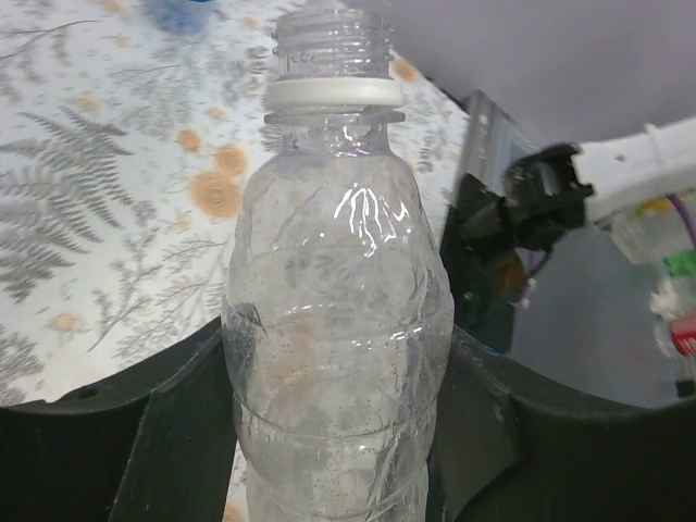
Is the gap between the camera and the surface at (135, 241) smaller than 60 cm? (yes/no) yes
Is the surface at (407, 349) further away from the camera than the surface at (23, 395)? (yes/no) no
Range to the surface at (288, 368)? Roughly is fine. 9 cm
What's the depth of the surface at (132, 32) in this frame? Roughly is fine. 38 cm
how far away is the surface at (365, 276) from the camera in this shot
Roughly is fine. 8 cm
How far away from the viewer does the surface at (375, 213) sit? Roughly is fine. 9 cm
